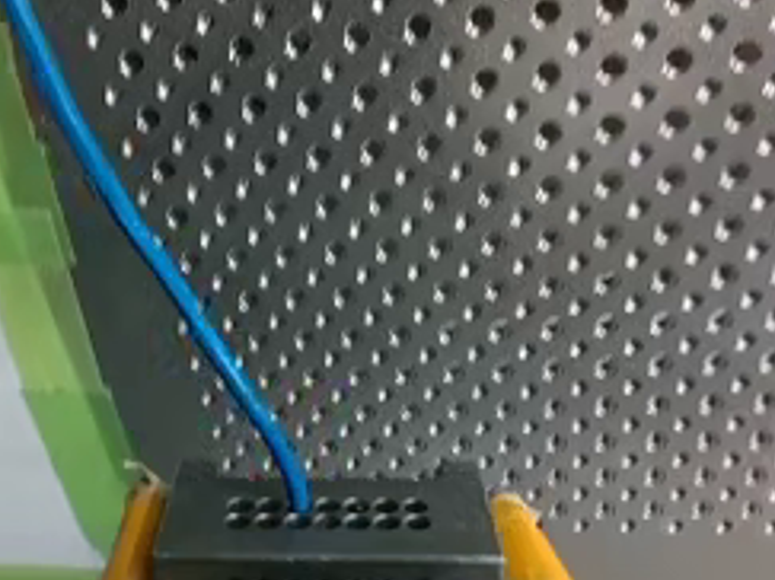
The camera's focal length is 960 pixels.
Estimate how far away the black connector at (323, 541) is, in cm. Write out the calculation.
True size ≈ 4.1 cm
Edges: (154, 541), (495, 541)
Size in the image = 495 - 154 = 341 px
Depth = focal length * true size / size in the image = 960 * 4.1 / 341 = 11.5 cm
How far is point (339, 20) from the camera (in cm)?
31.5
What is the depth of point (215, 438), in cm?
44.5
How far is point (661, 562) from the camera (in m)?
0.447
